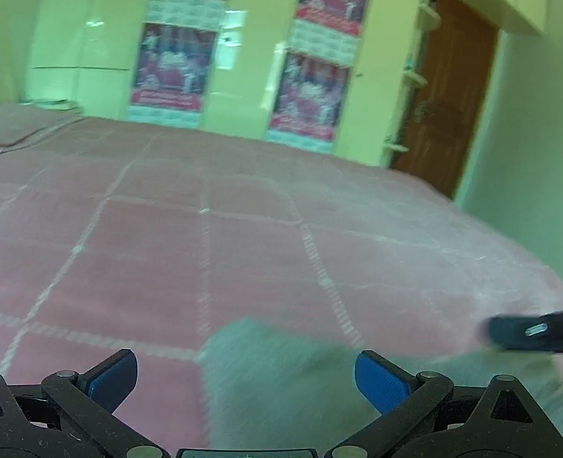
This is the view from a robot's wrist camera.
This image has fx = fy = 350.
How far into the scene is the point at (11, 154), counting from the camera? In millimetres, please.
About 566 millimetres.
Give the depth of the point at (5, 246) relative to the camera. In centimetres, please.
Close to 30.3 centimetres.
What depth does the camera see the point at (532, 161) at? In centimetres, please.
219.4 centimetres, roughly.
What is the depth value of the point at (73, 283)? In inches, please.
11.2 inches from the camera.
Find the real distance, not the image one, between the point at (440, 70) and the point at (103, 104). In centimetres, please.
Estimated: 236.0 centimetres.
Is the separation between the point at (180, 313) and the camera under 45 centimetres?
yes
